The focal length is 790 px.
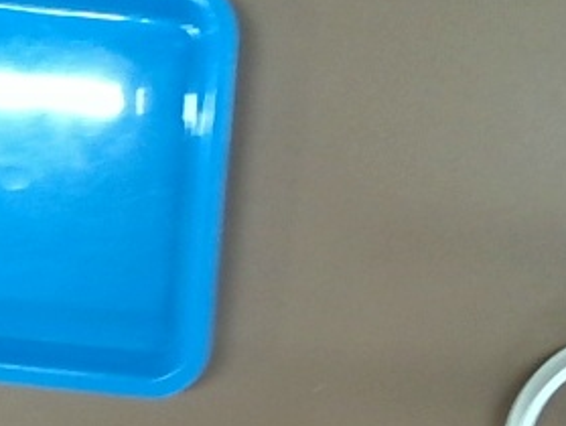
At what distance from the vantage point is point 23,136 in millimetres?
513

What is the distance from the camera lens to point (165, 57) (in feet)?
1.678

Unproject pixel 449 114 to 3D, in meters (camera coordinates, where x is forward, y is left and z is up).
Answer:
(0.519, -0.106, 0.061)

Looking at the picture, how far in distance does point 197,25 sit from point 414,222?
0.185m

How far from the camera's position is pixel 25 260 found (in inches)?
20.43

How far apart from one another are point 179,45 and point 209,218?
0.111m

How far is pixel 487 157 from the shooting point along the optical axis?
0.522 metres

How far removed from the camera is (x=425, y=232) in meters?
0.524

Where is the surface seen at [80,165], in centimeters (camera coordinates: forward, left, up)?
(51.5, 13.2, 3.0)

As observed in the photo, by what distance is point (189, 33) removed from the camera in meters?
0.508

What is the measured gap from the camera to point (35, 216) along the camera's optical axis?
51.7 cm

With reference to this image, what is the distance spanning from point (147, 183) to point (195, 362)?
0.396ft

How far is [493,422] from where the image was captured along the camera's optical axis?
0.535 meters

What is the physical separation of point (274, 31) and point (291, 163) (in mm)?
82

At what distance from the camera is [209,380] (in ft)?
1.735

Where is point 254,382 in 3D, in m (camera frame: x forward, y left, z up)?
(0.530, 0.020, -0.116)

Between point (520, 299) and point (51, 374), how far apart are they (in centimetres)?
31.4

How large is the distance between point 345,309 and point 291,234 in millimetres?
63
